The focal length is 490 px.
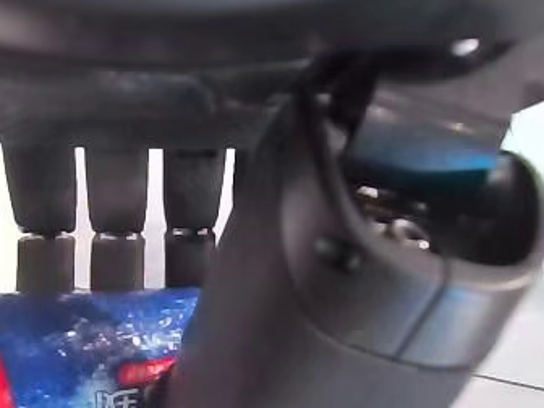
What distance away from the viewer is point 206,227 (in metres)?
0.143

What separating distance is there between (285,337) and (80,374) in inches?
2.24

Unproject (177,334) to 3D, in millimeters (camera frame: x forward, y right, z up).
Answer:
(102, -20, -28)

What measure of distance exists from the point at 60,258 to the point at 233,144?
7.5cm

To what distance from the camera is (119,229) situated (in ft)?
0.436

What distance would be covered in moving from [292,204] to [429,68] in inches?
0.69

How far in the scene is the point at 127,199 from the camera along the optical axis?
12.9 centimetres

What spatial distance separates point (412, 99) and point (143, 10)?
0.084ft

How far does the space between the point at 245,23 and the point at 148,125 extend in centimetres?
3.1

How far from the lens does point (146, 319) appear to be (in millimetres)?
102

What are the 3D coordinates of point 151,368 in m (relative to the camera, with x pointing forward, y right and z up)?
(0.096, -0.025, -0.034)

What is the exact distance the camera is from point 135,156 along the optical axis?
4.84 inches

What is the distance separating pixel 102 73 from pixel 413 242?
0.035 meters

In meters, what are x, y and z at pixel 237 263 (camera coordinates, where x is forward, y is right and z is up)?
(0.057, -0.004, -0.007)

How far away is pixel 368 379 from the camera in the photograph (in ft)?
0.157

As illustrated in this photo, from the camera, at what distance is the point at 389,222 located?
0.051 metres

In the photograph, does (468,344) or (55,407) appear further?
(55,407)

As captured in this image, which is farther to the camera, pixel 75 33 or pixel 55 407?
pixel 55 407

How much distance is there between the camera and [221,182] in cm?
14.1

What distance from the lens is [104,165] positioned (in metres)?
0.122
